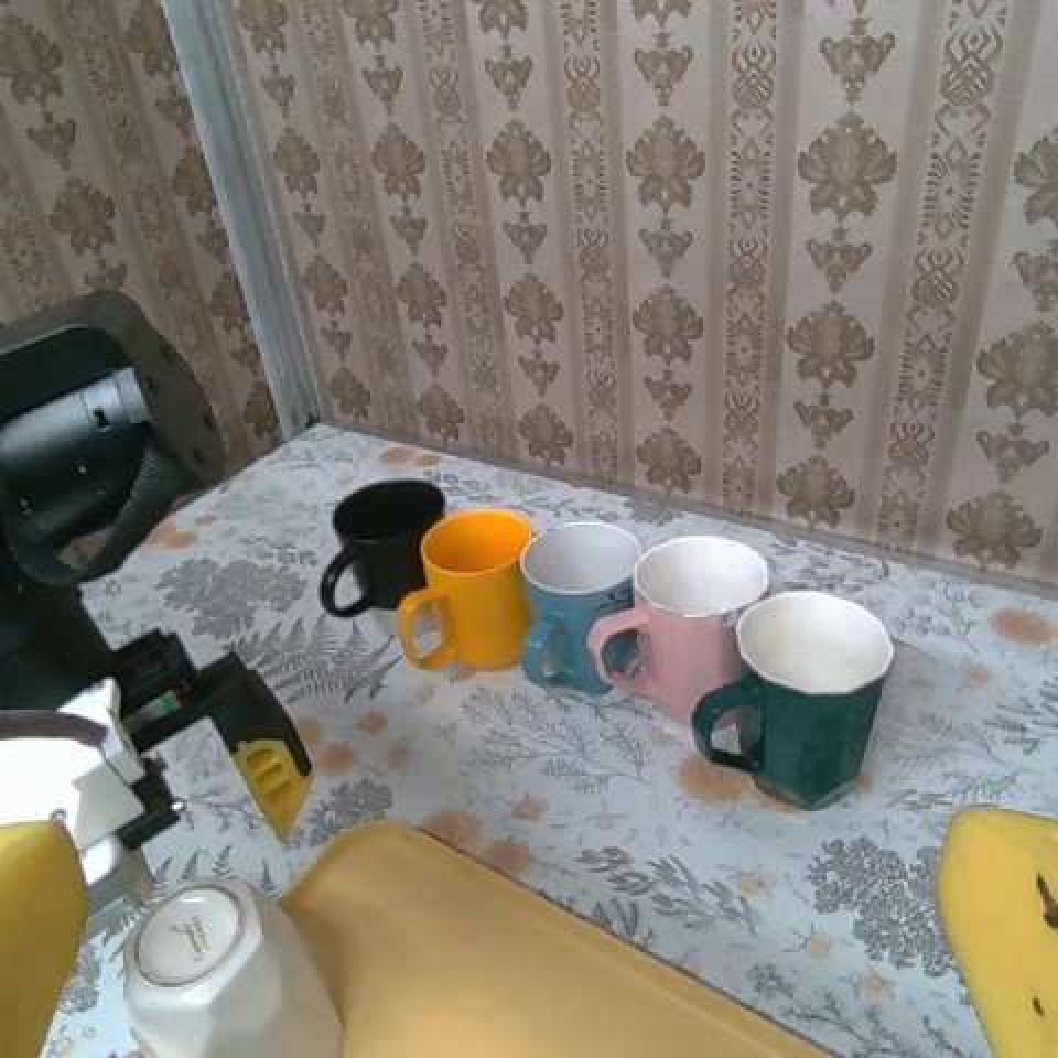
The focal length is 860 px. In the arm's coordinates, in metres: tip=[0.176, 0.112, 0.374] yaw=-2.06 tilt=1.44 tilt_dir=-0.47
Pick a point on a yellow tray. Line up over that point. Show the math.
Yellow tray: at (446, 959)
Where the gripper would land: below the image
Offset right in the image ≈ -0.075 m
Offset up in the image ≈ 0.205 m
Image right, in the arm's axes = (cos(yaw), sin(yaw)) = (cos(-2.06), sin(-2.06)) = (-0.470, -0.883)
Image up, in the arm's axes = (-sin(yaw), cos(yaw)) = (0.883, -0.470)
Move = offset right * image right + offset up * image up = -0.075 * (-0.470, -0.883) + 0.205 * (0.883, -0.470) = (0.216, -0.030) m
Goal = tip + move = (0.176, 0.112) + (0.216, -0.030) = (0.392, 0.082) m
Distance to move = sqrt(0.216^2 + (-0.030)^2) = 0.218 m
Lined up before moving (within 0.02 m)? 0.218 >= 0.02, so no
